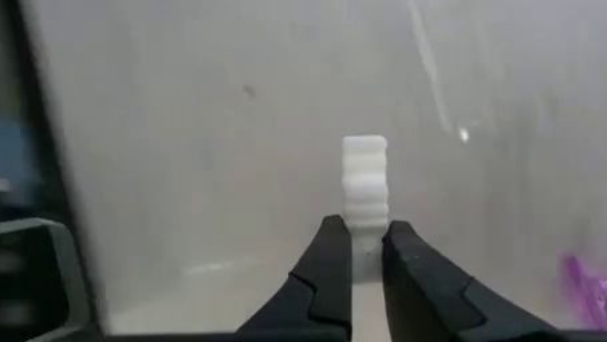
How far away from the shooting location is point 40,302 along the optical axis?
0.540 ft

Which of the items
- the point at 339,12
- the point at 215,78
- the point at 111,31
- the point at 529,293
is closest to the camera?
the point at 529,293

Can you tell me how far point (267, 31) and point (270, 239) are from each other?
0.066 metres

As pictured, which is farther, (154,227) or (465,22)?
(154,227)

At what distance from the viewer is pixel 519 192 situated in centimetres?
10.7

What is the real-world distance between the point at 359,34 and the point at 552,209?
7.0cm

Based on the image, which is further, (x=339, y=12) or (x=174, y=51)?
(x=174, y=51)

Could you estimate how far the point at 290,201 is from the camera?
138 mm

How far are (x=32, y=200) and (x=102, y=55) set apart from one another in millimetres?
63

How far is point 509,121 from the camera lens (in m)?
0.108

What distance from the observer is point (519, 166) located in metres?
0.107

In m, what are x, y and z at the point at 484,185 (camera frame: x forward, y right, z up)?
(0.111, 0.048, -0.004)

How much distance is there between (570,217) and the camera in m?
0.102

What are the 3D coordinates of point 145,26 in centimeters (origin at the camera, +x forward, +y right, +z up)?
(16.1, -5.6, 5.2)

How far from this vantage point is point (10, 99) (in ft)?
0.644

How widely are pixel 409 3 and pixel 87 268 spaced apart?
0.511 ft

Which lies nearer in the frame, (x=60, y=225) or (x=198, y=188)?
(x=198, y=188)

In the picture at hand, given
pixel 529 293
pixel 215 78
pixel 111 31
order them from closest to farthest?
pixel 529 293 → pixel 215 78 → pixel 111 31

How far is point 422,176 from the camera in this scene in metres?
0.118

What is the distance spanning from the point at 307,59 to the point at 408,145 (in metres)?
0.040

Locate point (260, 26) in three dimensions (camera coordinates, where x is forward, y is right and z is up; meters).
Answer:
(0.140, -0.013, 0.046)

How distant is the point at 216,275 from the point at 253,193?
0.033 m

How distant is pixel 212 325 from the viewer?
0.154 meters
